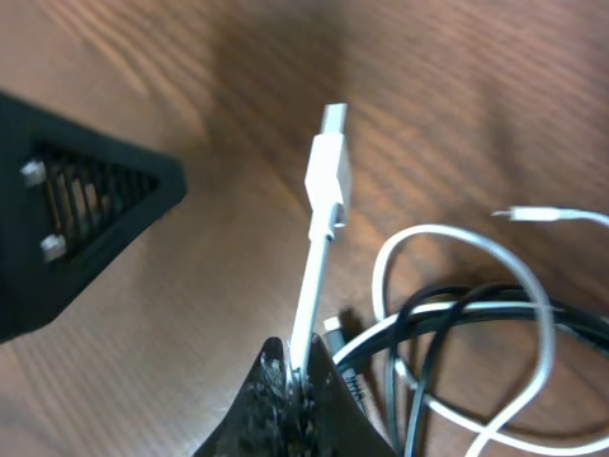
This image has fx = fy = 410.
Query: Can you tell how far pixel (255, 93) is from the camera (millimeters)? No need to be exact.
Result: about 236mm
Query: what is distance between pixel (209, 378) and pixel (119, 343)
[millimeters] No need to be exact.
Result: about 59mm
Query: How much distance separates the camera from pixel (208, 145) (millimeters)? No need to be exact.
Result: about 238mm
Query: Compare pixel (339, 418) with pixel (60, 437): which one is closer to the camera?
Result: pixel (339, 418)
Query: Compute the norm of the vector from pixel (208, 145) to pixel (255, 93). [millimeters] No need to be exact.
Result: about 41mm
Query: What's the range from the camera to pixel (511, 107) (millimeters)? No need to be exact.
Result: about 200mm
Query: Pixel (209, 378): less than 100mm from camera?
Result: no
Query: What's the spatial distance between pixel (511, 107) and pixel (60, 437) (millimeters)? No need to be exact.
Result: about 296mm
